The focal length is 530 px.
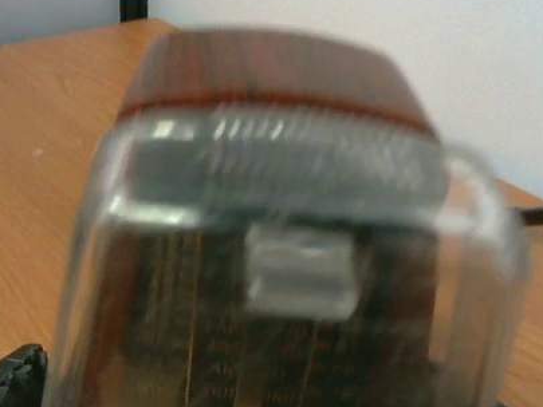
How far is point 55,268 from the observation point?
297mm

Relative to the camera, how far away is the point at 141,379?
0.060 m

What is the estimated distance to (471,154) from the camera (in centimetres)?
46.0

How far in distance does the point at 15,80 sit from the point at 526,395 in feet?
1.560

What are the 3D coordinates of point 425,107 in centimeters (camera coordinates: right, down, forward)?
(13.9, -8.7, 48.8)

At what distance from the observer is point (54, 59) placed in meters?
0.531

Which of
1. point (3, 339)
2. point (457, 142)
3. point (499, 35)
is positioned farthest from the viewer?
point (457, 142)

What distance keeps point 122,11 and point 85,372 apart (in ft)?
2.450

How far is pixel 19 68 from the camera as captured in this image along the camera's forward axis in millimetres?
502

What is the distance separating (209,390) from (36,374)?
38mm

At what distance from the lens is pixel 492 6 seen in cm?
42.0

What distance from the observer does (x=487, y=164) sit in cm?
45.3

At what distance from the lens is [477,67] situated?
445mm

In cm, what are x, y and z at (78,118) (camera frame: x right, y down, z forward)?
(-16.7, -7.4, 44.0)

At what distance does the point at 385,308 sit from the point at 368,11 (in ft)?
1.564

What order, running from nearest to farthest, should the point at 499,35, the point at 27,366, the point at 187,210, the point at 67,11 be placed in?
1. the point at 187,210
2. the point at 27,366
3. the point at 499,35
4. the point at 67,11

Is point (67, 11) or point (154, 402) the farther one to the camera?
point (67, 11)

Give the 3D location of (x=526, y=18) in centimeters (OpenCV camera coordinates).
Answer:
(19.2, -14.0, 40.8)

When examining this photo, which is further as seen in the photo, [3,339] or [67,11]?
[67,11]

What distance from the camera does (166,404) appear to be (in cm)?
6.1

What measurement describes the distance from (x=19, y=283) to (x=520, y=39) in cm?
39.7

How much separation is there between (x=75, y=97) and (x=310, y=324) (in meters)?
0.465

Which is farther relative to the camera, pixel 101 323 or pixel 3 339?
pixel 3 339
